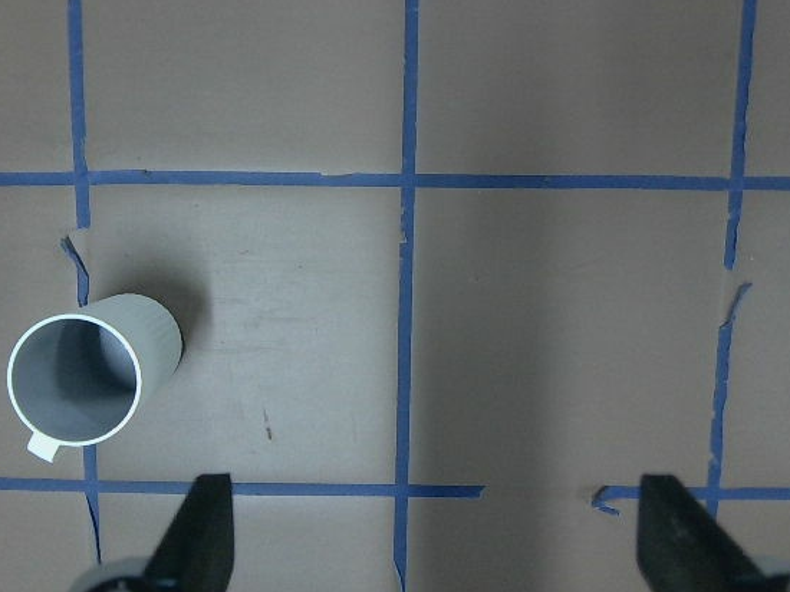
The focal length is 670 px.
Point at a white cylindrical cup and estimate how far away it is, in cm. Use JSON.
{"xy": [82, 370], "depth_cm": 48.0}
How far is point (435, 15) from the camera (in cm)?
47.3
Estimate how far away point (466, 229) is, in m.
0.489
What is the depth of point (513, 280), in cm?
49.3
